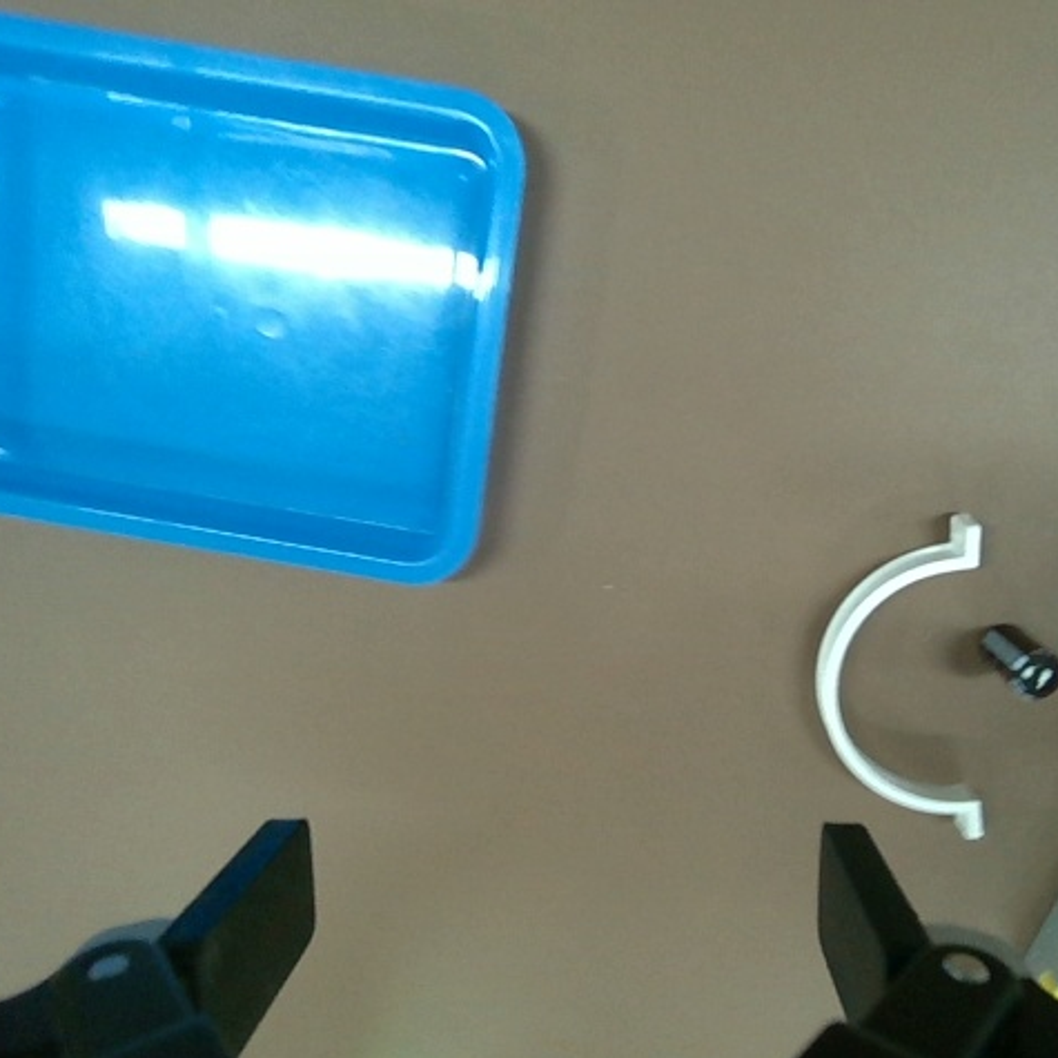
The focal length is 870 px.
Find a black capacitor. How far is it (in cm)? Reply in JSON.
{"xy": [1021, 658], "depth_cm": 47.2}
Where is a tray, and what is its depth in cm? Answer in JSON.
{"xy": [208, 277], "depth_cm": 48.7}
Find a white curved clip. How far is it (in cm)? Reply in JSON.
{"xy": [947, 557], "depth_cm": 48.8}
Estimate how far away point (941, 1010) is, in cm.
9.6
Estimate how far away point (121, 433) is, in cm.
51.0
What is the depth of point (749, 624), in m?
0.522
